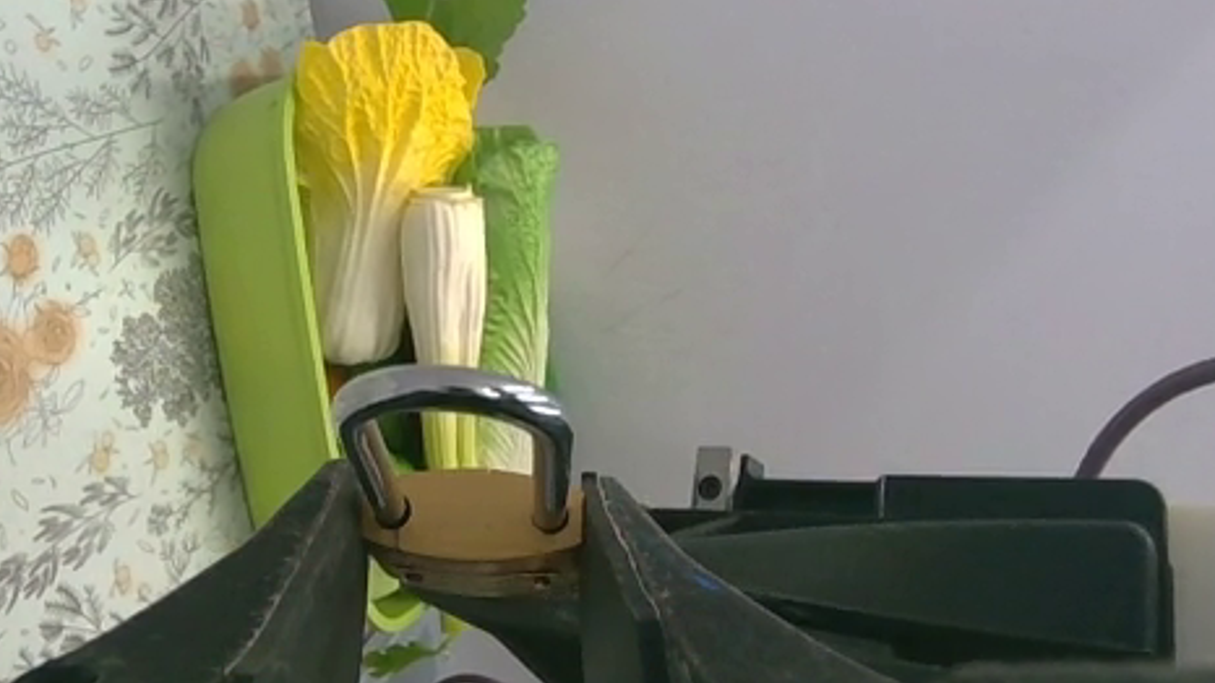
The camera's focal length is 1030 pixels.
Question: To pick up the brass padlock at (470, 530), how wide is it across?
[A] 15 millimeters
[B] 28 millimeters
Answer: [B]

